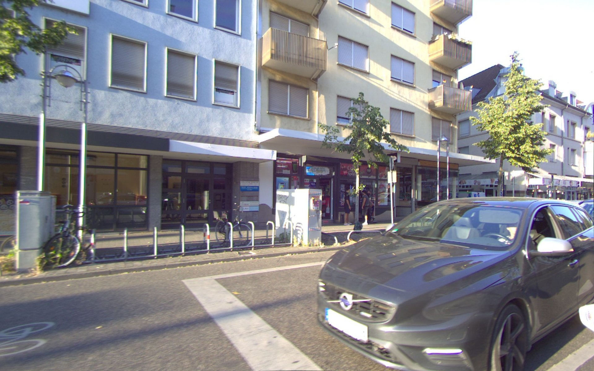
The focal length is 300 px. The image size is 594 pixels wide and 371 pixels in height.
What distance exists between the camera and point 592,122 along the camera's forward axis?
37108 millimetres

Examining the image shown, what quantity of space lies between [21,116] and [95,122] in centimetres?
189

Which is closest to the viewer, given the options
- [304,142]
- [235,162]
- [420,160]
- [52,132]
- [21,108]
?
[52,132]

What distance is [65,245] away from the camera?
6.24 metres

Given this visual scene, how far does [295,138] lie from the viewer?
13.0 metres

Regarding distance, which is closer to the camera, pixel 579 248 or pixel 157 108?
pixel 579 248

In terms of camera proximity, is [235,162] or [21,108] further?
[235,162]

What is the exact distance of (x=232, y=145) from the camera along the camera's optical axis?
11263mm

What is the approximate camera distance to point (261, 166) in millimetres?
13655

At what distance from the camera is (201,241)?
931 centimetres

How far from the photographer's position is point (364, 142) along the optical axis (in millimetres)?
10262

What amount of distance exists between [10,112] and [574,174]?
4530 centimetres

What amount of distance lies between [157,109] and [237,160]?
356 centimetres

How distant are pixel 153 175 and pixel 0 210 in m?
4.30

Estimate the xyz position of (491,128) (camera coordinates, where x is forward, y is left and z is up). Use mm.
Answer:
(15865, -10003, 2970)

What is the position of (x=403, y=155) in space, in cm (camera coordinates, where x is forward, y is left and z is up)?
(1830, -627, 184)

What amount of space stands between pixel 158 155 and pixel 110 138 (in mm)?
2295

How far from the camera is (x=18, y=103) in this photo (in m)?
9.33

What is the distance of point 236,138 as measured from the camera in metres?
12.9

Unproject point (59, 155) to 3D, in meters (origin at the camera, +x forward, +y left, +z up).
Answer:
(12.91, 10.17, 1.32)

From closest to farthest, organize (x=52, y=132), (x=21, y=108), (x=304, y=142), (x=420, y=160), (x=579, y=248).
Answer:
(x=579, y=248) < (x=52, y=132) < (x=21, y=108) < (x=304, y=142) < (x=420, y=160)

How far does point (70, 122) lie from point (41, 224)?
498 cm

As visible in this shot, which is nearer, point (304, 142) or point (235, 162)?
point (235, 162)
